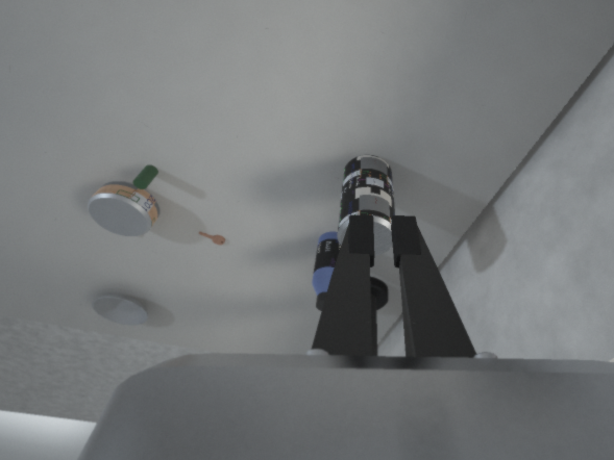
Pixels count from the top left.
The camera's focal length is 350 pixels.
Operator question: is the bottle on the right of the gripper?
no

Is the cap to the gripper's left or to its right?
The cap lies to the gripper's left.

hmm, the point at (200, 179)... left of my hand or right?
Relative to the end effector, the point at (200, 179) falls on the left.

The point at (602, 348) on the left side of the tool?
no

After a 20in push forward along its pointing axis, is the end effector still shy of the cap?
no

